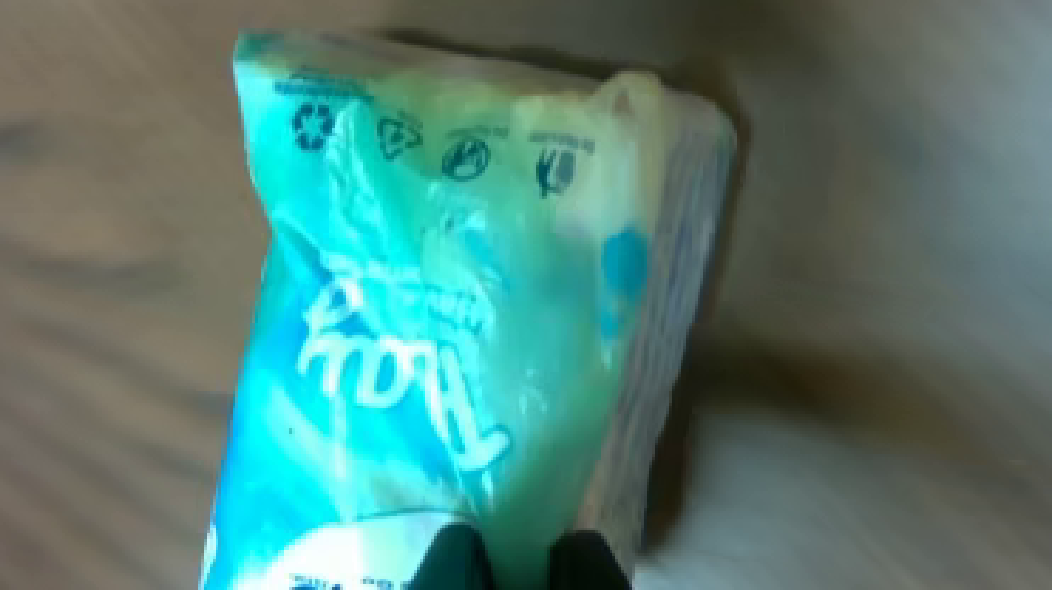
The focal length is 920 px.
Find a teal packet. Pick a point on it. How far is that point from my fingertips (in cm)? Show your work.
Where the fingertips would meet: at (545, 578), depth ~ 9.5 cm
Teal packet: at (489, 188), depth ~ 8.7 cm
Forward = object depth - fingertip depth = 8.7 - 9.5 = -0.8 cm
Right of the fingertips ~ -0.5 cm
Down from the fingertips ~ -4.0 cm
Total distance = sqrt(forward**2 + right**2 + down**2) = sqrt((-0.8)**2 + (-0.5)**2 + (-4.0)**2) = 4.1 cm
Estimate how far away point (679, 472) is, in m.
0.12
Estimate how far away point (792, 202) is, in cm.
11.1
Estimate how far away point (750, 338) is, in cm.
11.5
